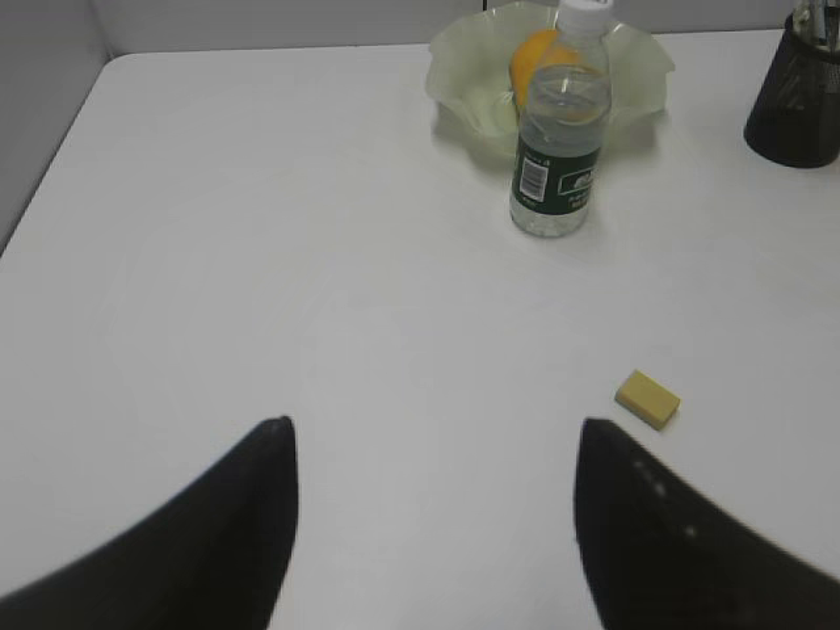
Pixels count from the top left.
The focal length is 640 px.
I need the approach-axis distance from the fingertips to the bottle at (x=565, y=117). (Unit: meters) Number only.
0.328
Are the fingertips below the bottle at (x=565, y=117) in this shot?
yes
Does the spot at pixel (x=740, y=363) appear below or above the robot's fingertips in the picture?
above
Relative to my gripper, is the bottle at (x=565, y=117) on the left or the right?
right
